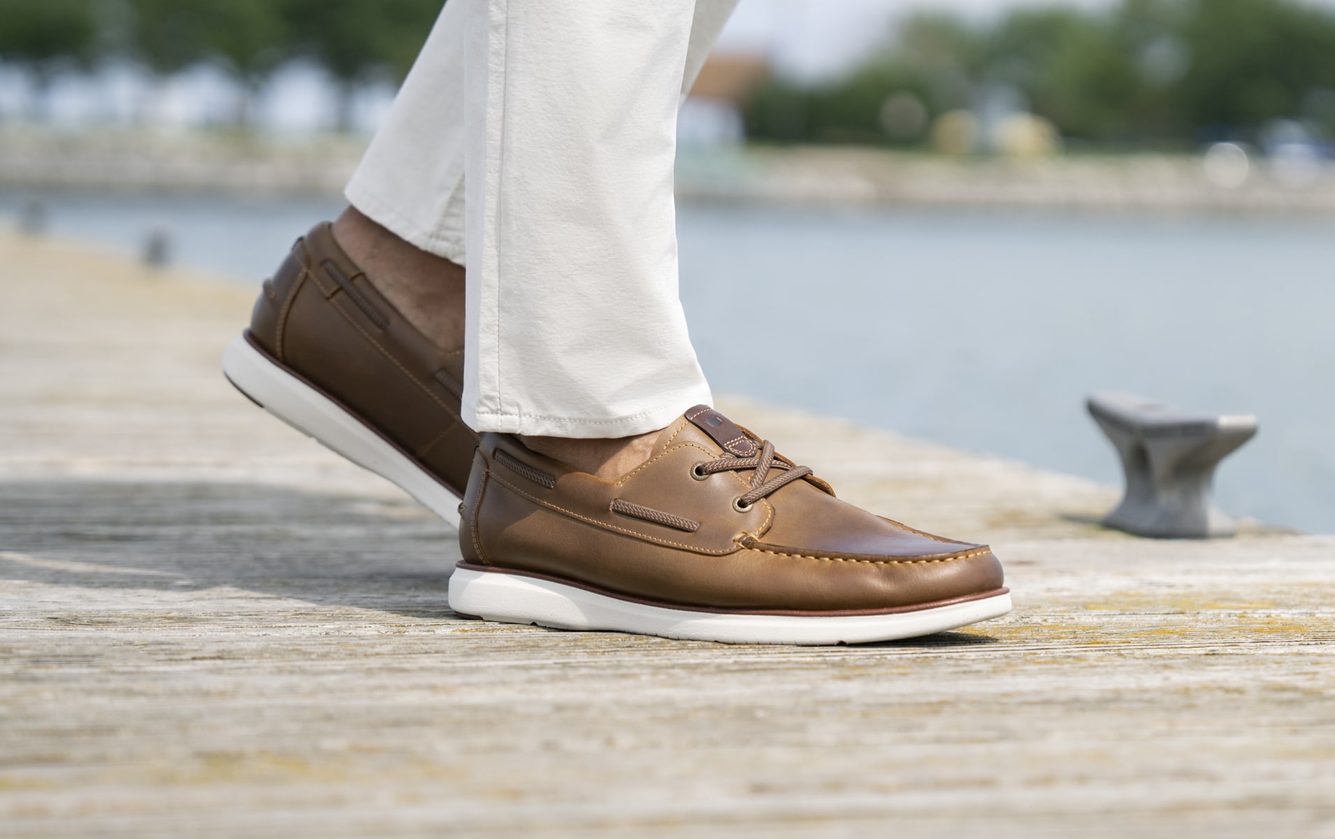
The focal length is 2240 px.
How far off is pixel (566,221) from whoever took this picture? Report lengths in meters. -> It's roughly 1.190m from the lens.
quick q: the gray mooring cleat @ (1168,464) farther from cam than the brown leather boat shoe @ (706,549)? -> yes
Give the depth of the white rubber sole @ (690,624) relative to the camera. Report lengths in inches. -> About 47.3in from the camera.
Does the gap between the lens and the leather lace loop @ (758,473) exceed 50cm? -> yes
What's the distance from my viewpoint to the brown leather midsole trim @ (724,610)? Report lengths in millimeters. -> I'd estimate 1204mm.
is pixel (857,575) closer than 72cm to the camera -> no
